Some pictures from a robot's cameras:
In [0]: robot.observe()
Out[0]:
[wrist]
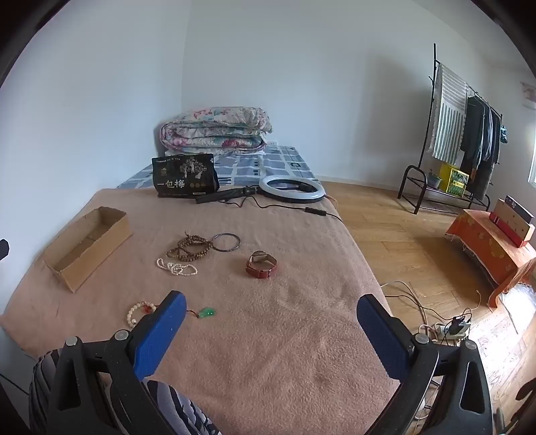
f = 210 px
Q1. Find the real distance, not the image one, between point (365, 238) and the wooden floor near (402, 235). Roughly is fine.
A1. 14 inches

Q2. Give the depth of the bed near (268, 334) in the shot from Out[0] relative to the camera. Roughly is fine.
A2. 12 inches

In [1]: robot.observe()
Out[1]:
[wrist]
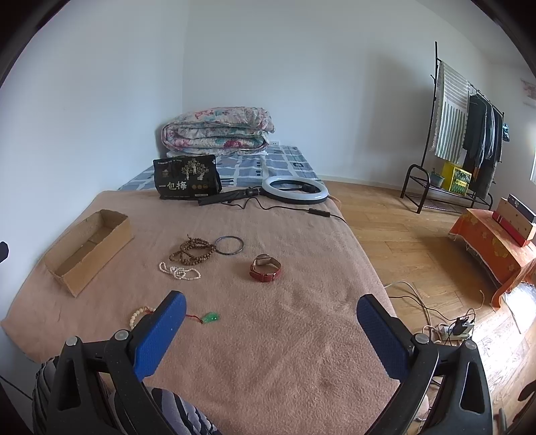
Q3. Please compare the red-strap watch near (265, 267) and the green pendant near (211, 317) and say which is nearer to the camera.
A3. the green pendant

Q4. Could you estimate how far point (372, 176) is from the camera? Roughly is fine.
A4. 73 inches

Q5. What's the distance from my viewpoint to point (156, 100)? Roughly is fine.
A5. 40 inches

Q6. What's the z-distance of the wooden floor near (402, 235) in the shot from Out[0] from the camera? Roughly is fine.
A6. 47 inches

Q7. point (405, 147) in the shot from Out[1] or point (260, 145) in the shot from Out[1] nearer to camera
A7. point (260, 145) in the shot from Out[1]

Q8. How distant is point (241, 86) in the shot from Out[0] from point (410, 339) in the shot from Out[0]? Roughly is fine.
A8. 73 inches

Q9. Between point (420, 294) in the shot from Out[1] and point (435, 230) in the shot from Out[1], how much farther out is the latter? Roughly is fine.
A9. 20 inches

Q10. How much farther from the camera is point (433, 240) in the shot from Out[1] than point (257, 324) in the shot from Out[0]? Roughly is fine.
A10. 33 inches

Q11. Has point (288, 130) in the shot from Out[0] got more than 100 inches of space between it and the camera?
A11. no

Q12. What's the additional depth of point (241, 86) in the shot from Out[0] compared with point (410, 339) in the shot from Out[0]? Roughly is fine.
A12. 53 inches

